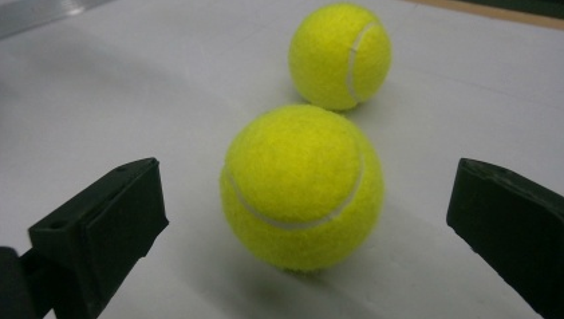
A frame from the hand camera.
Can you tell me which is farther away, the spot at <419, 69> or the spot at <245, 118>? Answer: the spot at <419, 69>
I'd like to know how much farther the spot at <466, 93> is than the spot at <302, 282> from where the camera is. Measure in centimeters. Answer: 9.5 cm
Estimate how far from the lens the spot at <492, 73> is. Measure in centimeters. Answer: 24.3 cm
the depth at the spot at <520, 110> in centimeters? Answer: 21.1 cm
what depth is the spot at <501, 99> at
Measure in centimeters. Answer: 21.9 cm
